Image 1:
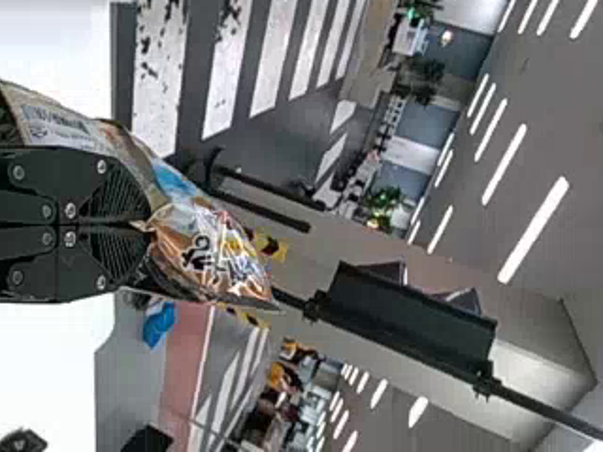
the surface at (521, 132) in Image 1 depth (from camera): 5.9 m
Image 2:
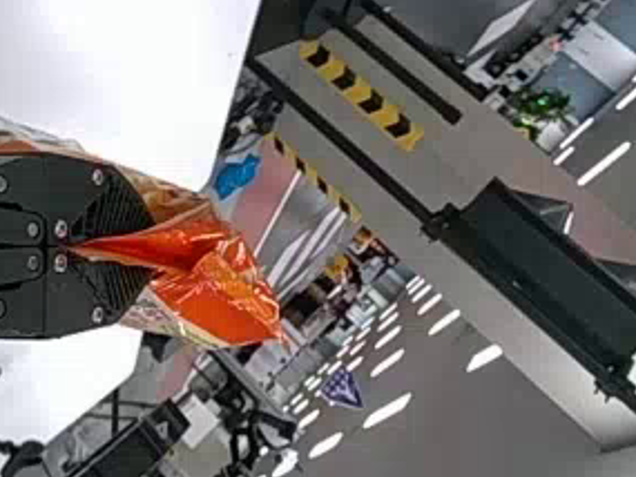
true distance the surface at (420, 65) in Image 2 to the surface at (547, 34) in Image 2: 10.9 m
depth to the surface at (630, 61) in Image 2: 12.3 m
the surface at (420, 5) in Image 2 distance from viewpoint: 3.6 m
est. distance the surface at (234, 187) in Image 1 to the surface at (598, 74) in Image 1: 3.7 m
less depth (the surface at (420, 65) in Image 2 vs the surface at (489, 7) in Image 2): the surface at (420, 65) in Image 2
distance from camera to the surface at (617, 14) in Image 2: 12.1 m
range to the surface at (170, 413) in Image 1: 4.5 m
